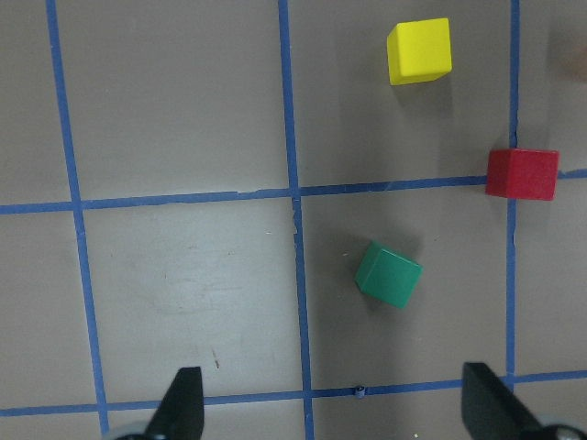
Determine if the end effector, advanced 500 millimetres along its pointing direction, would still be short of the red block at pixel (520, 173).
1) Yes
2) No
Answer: 2
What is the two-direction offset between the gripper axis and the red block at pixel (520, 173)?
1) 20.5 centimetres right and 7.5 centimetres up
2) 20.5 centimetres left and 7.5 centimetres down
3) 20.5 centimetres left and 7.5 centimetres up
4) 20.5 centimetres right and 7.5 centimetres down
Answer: 1
